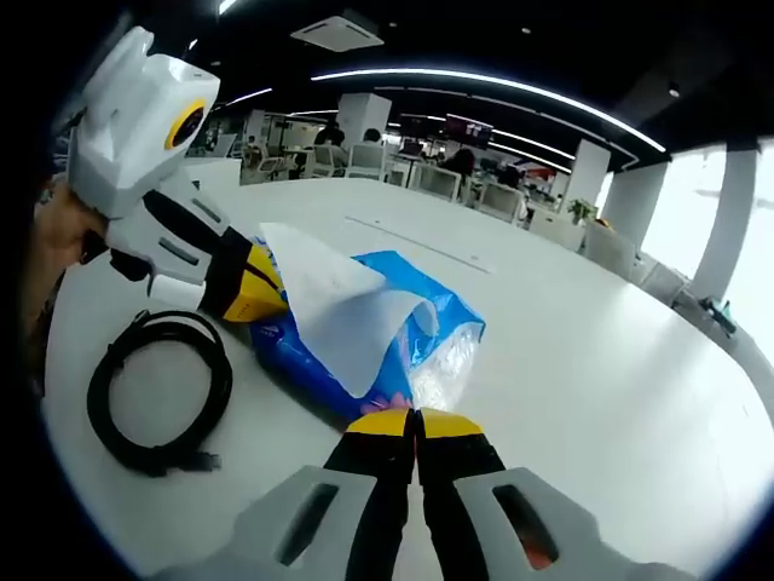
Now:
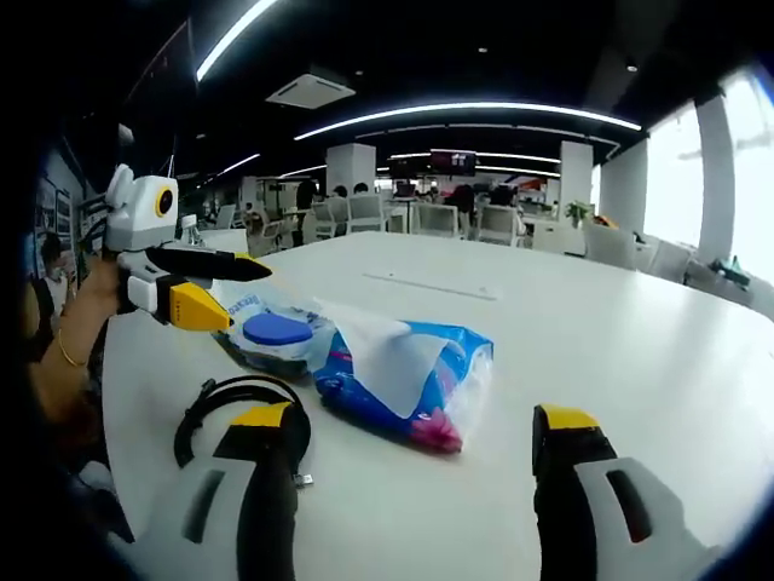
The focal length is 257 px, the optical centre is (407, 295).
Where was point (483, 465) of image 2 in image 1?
hidden
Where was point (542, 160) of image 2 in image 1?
[556, 152]
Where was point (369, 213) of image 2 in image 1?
[370, 163]
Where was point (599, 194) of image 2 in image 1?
[605, 199]
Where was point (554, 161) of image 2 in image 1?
[568, 156]
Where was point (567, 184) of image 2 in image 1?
[576, 182]
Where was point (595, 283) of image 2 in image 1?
[592, 283]
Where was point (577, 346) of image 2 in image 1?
[570, 345]
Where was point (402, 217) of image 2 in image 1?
[403, 174]
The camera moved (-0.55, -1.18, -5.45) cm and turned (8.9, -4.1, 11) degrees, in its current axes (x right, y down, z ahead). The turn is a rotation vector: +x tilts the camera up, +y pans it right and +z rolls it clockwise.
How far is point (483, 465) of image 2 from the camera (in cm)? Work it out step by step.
Match in image 1: hidden, so can't triangulate
Depth by eye ≈ 15.2 cm
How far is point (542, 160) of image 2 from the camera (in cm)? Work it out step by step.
Match in image 1: (556, 152)
Lens distortion: too large to triangulate
Depth by eye ≈ 429.1 cm
